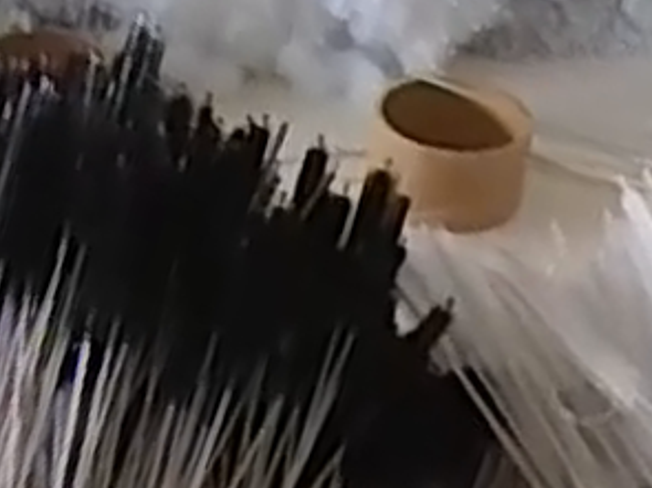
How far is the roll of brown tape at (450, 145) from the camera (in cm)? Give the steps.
Edge pixels: (368, 152), (530, 152)
Physical size: about 8.3 cm
Apparent size = 530 - 368 = 162 px
Focal length: about 1550 px
Depth = focal length * physical size / apparent size = 1550 * 8.3 / 162 = 79.4 cm
